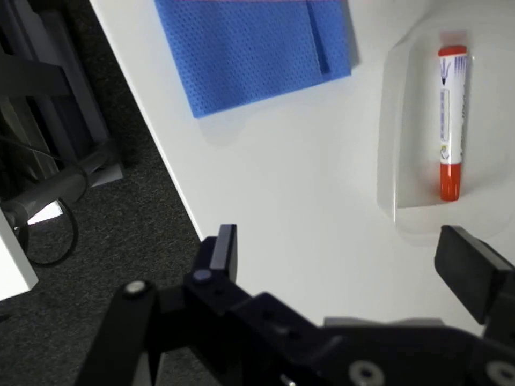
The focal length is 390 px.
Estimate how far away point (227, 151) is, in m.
0.319
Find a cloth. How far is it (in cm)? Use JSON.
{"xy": [257, 53], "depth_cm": 29.6}
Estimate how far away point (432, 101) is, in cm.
34.1
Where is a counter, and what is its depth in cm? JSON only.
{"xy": [289, 171], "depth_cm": 33.4}
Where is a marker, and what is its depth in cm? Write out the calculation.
Location: (453, 124)
Endpoints: (453, 45), (454, 201)
Span in pixels = √((454 - 453)² + (201 - 45)²) = 156 px
Real span ≈ 13.4 cm
Depth = focal length × real span / span in pixels = 390 × 13.4 / 156 = 33.5 cm
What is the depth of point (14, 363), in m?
1.321
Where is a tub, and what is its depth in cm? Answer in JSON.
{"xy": [507, 124], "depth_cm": 35.9}
